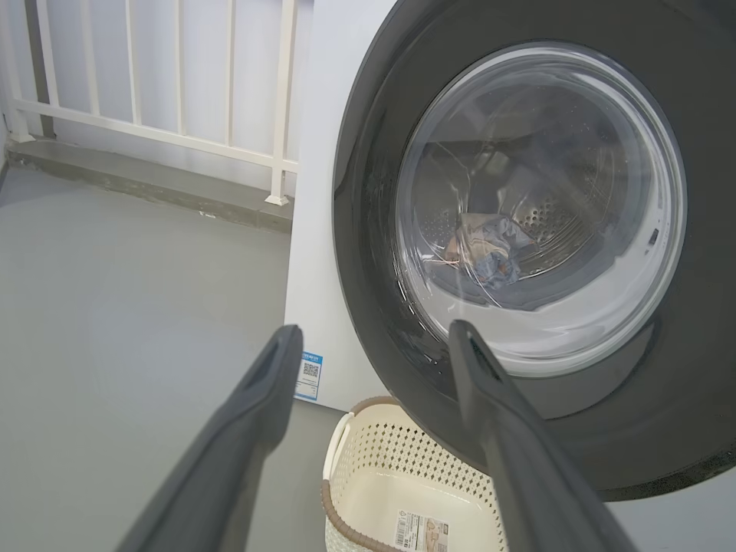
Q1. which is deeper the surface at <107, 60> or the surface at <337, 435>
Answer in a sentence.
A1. My answer is the surface at <107, 60>.

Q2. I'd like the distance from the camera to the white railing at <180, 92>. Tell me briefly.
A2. Approximately 44.8 inches.

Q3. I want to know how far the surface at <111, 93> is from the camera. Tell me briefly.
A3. 47.4 inches, roughly.

